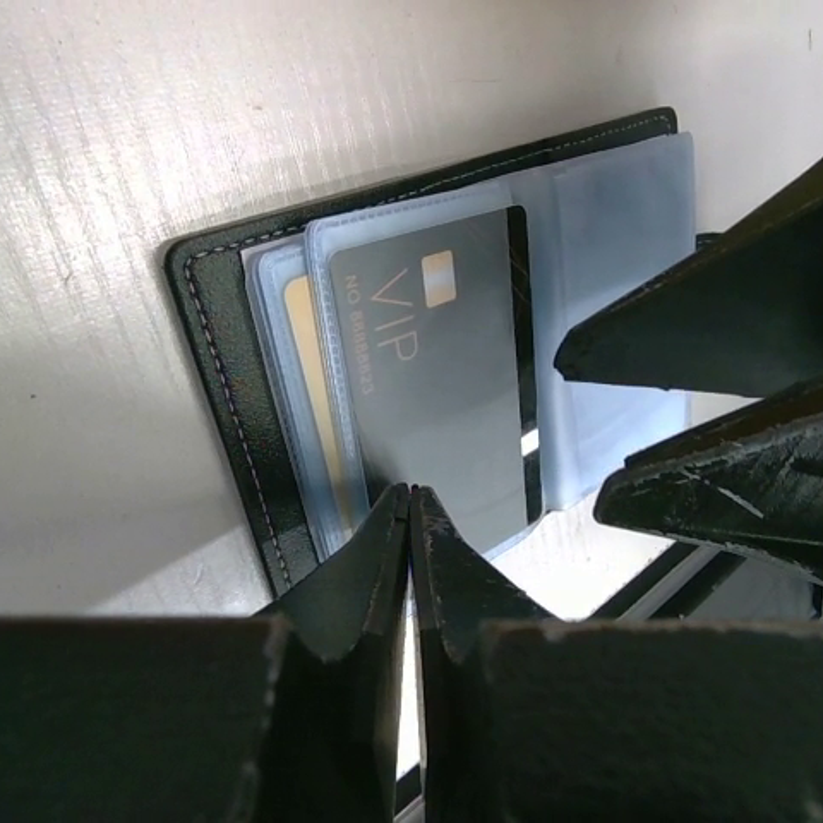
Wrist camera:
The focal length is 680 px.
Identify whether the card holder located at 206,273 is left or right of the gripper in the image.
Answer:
left
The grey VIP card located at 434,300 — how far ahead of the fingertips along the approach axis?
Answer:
around 31 mm
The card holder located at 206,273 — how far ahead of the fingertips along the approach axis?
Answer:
around 14 mm
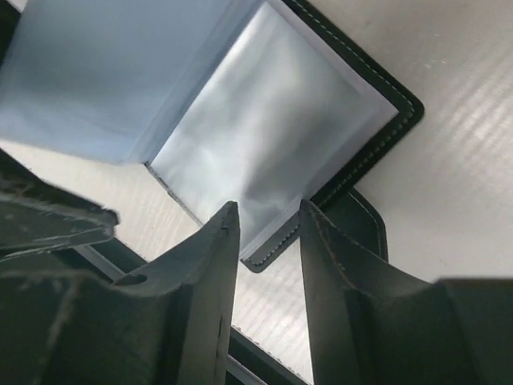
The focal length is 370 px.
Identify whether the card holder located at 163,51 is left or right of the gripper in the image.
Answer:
left
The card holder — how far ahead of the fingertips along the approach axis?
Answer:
around 37 mm
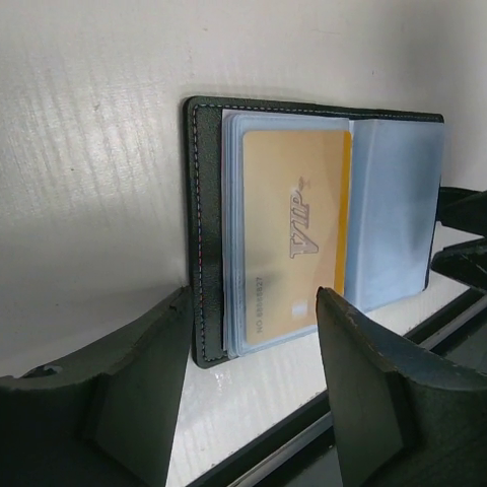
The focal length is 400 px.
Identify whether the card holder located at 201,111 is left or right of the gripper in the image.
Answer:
left
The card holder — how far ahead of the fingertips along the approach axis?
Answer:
around 38 mm
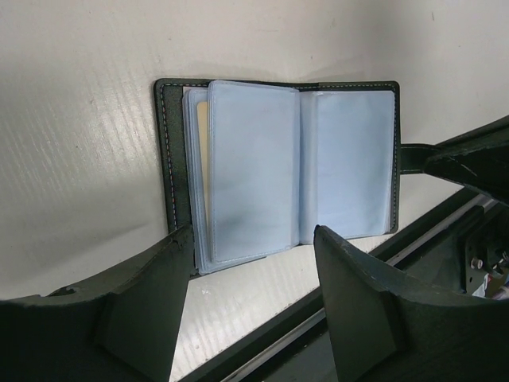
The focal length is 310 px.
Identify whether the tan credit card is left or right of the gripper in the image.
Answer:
left
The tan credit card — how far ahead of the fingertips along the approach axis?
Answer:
around 45 mm
